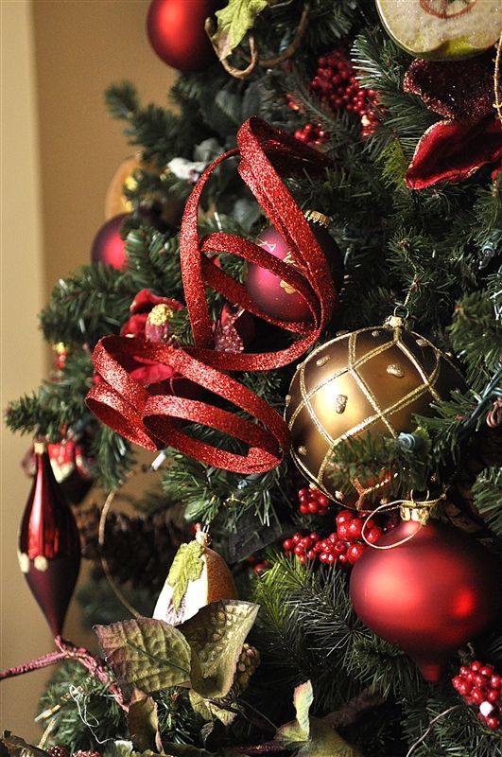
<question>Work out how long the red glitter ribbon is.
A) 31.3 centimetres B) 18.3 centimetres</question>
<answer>B)</answer>
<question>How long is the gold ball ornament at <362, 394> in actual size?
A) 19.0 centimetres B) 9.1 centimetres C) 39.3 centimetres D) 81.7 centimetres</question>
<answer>B)</answer>
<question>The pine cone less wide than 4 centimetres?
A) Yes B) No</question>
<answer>B)</answer>
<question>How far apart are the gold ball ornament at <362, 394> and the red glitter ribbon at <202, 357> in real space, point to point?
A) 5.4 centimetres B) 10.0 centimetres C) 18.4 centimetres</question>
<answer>B)</answer>
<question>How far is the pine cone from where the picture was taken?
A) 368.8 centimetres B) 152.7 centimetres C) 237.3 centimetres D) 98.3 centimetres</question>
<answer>D)</answer>
